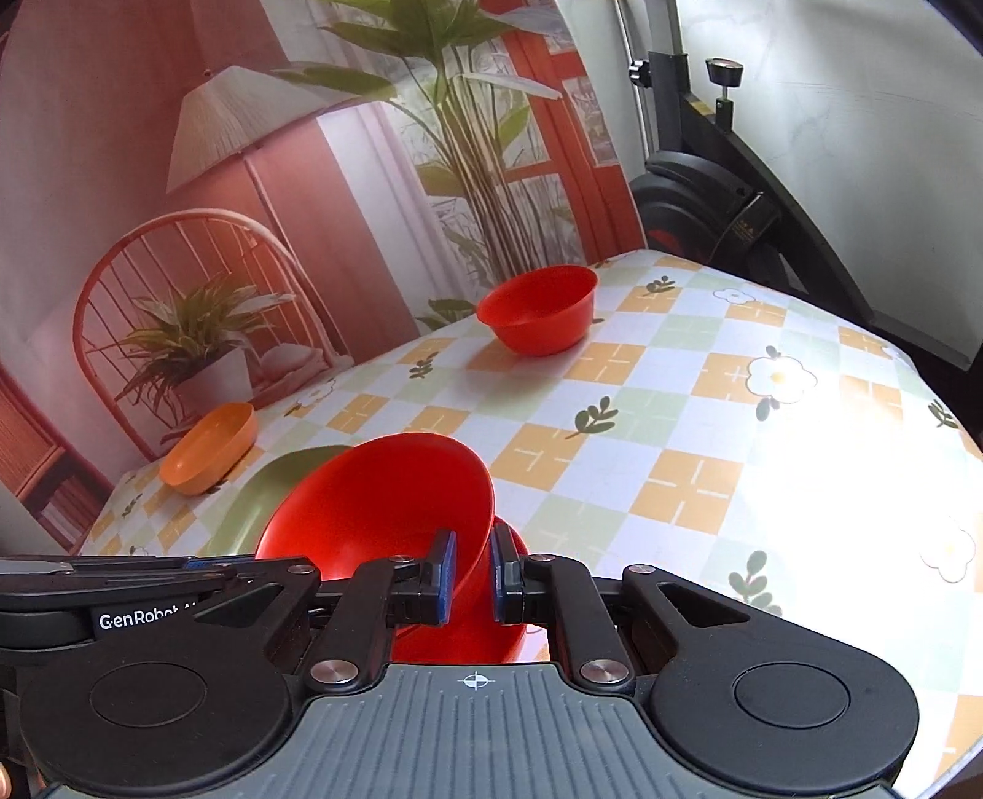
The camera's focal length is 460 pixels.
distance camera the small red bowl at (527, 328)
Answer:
About 15.0 inches from the camera.
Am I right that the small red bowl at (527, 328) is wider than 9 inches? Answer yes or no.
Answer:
No.
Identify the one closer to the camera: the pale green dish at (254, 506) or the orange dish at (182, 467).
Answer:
The pale green dish is nearer the lens.
